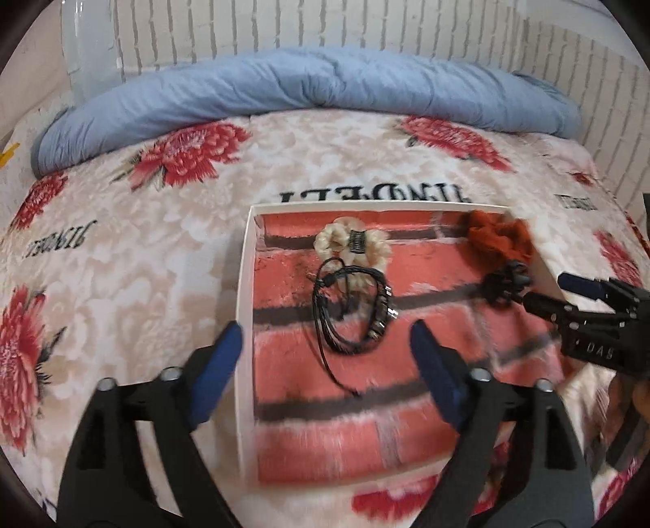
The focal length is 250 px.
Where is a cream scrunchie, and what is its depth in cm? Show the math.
Position in the image: (332, 241)
Edges: (316, 235), (390, 249)
Apparent size = √((390 - 316)² + (249 - 235)²) = 75 px
Real size ≈ 6.7 cm
Distance from the camera = focal length × real size / apparent size = 250 × 6.7 / 75 = 22.3 cm
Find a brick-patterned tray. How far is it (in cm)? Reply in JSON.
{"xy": [301, 431], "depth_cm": 14.2}
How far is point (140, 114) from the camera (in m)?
0.406
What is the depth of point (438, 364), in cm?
7.1
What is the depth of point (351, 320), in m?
0.201
